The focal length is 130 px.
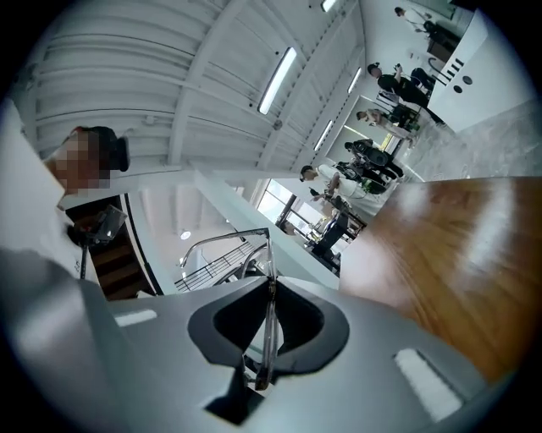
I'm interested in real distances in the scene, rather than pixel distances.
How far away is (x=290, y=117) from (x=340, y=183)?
7.336 feet

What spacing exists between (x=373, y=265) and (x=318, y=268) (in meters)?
0.72

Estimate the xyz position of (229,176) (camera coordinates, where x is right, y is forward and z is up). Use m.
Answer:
(-0.770, 2.170, 0.676)

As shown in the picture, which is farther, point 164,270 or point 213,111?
point 213,111

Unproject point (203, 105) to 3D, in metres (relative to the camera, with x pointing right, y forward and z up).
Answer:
(-0.916, 1.256, 1.442)

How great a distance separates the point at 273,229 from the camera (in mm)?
1237

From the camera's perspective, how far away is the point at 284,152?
3.49 metres

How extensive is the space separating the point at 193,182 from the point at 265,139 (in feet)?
5.88

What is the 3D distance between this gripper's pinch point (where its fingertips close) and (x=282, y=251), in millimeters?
1018

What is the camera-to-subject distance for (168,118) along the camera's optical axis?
1054mm

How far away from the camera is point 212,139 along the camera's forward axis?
5.682 ft

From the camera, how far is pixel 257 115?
1791 millimetres

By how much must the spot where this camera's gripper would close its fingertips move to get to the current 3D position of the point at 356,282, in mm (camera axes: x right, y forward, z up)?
(346, 317, -226)

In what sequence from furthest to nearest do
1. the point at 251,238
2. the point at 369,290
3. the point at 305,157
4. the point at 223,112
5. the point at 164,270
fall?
the point at 305,157 > the point at 223,112 > the point at 251,238 > the point at 164,270 > the point at 369,290

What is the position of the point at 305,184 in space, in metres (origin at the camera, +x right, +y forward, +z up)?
(1.534, 5.860, 1.388)

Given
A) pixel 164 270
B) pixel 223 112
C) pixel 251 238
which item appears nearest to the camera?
pixel 164 270

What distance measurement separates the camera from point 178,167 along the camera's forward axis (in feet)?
4.54

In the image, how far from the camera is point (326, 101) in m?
3.13

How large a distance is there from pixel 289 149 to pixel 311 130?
3.784 ft

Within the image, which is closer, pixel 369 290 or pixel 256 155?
pixel 369 290

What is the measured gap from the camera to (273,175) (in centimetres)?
333.5

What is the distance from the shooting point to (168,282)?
2.171ft

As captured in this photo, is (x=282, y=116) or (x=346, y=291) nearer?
(x=346, y=291)

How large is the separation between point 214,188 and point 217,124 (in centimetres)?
107.8

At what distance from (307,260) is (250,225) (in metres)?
0.63

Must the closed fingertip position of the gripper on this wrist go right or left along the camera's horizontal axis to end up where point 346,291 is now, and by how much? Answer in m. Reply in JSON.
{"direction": "right", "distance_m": 0.316}

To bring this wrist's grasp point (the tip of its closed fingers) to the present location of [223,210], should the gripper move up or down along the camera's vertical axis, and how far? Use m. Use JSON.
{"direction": "up", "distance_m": 0.097}
